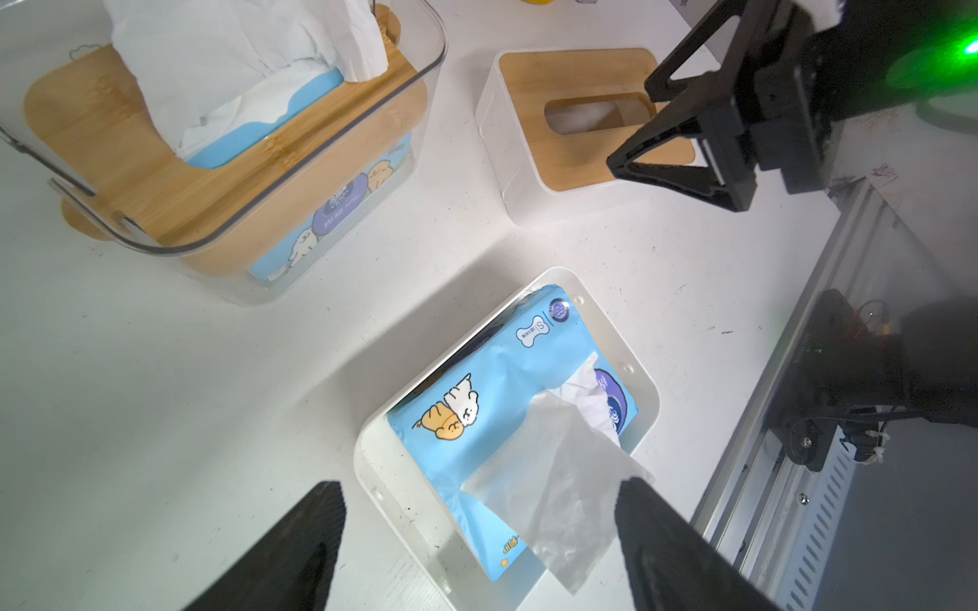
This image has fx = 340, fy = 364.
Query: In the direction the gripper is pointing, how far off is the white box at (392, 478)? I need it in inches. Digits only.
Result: 3.7
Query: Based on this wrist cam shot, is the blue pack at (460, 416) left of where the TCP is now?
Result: Yes
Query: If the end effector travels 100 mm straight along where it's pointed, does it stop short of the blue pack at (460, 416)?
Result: No
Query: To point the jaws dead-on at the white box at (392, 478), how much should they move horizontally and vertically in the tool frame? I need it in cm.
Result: left 6.1, down 11.7
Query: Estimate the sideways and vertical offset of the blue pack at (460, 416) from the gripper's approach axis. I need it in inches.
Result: left 0.5, down 1.9
